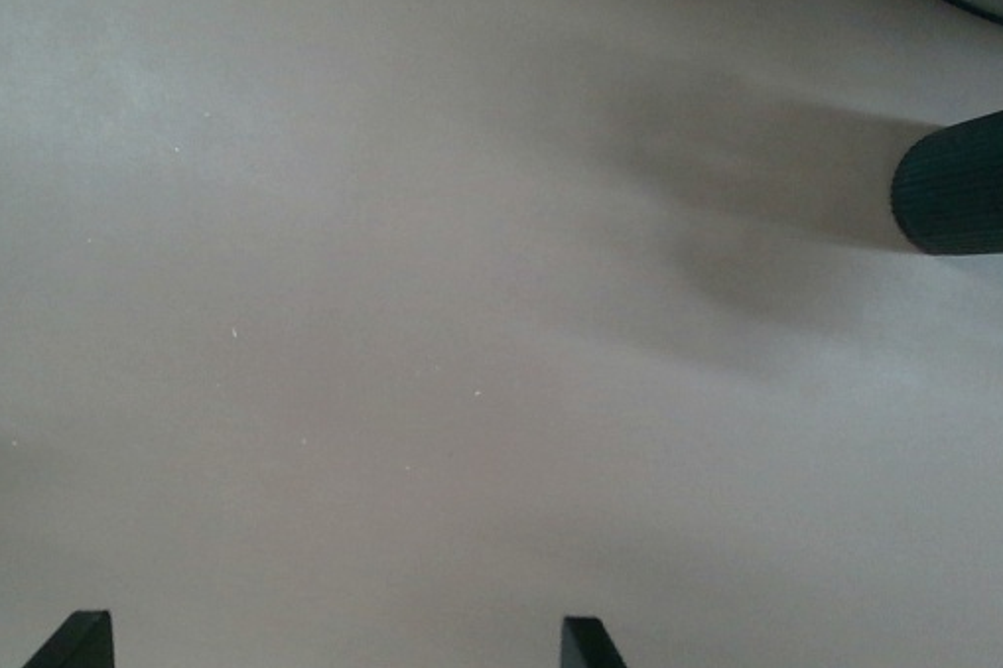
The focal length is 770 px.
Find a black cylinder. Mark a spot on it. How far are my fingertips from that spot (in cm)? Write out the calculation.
Where the fingertips would meet: at (344, 635), depth ≈ 16.4 cm
Black cylinder: at (956, 182), depth ≈ 49.5 cm
Ahead = object depth − fingertip depth = 49.5 − 16.4 = 33.1 cm
Right of the fingertips ≈ 37.9 cm
Down from the fingertips ≈ -17.5 cm
Distance = √(ahead² + right² + down²) = √(33.1² + 37.9² + (-17.5)²) = 53.3 cm
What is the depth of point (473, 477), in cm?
59.7
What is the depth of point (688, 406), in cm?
59.0
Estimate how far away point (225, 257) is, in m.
0.579
